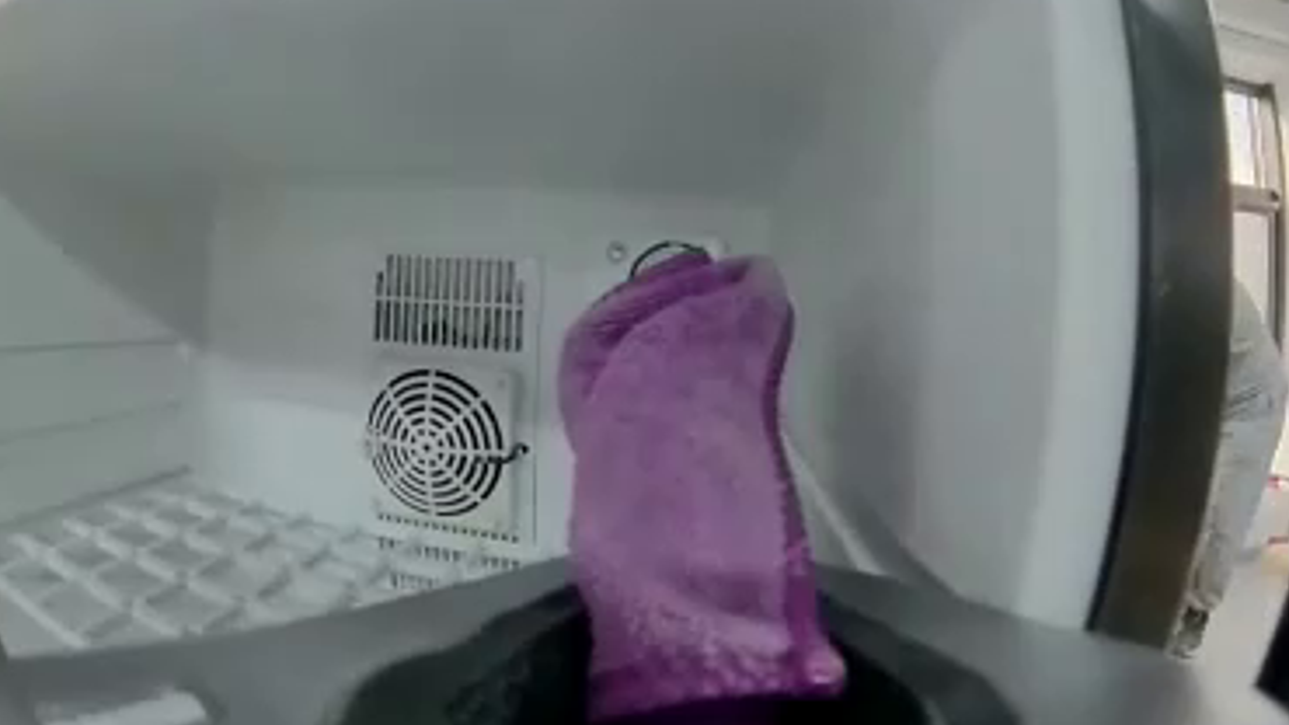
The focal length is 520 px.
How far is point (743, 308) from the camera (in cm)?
9.9
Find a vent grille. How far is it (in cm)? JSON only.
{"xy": [433, 301], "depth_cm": 27.8}
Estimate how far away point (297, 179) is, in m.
0.265
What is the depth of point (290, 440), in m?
0.275
